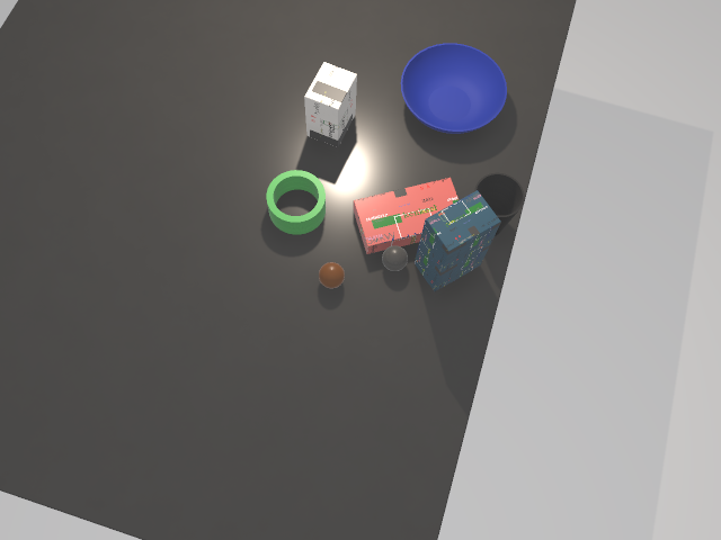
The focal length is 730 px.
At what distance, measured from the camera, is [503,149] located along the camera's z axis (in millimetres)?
1323

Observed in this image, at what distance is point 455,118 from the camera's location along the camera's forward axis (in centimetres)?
134.0

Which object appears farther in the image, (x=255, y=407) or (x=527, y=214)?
(x=527, y=214)

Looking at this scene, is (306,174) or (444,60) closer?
(306,174)

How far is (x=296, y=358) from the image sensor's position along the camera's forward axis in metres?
1.164

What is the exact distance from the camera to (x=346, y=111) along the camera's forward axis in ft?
4.147

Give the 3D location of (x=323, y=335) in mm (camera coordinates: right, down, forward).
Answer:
(-59, 106, 1180)

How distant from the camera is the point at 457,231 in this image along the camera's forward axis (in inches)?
42.08

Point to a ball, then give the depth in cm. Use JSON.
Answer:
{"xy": [331, 275], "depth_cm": 117.5}

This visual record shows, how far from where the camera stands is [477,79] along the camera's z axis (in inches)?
53.42

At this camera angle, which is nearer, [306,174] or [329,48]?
[306,174]

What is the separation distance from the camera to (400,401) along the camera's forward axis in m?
1.143

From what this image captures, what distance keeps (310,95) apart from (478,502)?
1.285 m

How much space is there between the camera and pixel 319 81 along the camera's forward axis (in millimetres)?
1222

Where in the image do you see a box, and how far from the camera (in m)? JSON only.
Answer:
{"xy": [455, 240], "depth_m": 1.063}

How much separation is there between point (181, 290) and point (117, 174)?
0.827 ft

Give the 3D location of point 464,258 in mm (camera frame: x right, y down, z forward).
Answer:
(162, -18, 1136)

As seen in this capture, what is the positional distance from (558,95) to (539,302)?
77.2 centimetres

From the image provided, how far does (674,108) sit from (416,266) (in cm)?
170.9
